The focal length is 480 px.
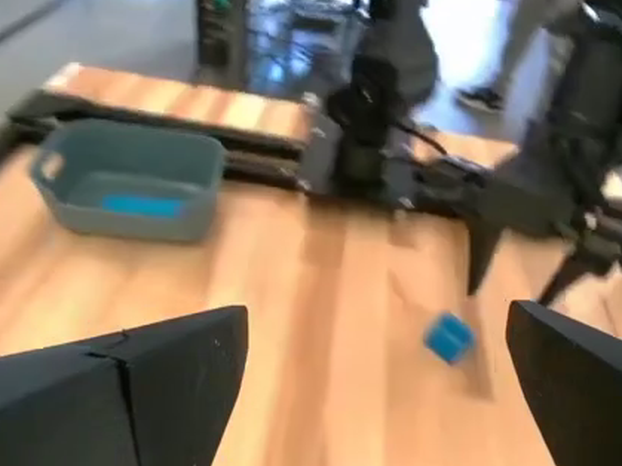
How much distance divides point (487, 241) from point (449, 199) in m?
0.157

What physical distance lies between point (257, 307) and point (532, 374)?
331mm

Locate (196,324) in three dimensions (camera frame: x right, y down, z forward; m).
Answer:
(-0.022, 0.017, 0.092)

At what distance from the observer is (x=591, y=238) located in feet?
1.033

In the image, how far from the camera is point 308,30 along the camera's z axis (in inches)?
103.45

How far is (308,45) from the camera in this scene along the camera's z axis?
256.6 cm

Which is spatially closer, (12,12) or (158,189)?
(158,189)

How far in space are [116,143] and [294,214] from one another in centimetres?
18.9

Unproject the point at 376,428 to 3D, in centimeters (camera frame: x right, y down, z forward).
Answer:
(4.7, 14.1, 34.2)

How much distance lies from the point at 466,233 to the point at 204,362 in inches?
18.46

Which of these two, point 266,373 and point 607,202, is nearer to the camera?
point 266,373

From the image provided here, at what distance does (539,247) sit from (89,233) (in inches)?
17.91

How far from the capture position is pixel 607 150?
11.70 inches

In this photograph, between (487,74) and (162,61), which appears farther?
(487,74)

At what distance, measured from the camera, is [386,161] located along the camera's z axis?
52.6 centimetres

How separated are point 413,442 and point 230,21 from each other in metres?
1.788

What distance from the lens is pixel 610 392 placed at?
2.74 inches

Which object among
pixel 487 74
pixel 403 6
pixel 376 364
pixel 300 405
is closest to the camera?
pixel 300 405

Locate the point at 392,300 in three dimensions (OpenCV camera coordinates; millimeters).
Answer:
(74, 61, 431)

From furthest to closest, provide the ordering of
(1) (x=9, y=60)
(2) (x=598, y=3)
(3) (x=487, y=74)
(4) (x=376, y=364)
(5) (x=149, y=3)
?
(5) (x=149, y=3), (3) (x=487, y=74), (1) (x=9, y=60), (4) (x=376, y=364), (2) (x=598, y=3)

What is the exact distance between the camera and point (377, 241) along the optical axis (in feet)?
1.593

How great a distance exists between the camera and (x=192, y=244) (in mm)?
454

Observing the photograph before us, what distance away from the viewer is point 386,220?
1.675 feet
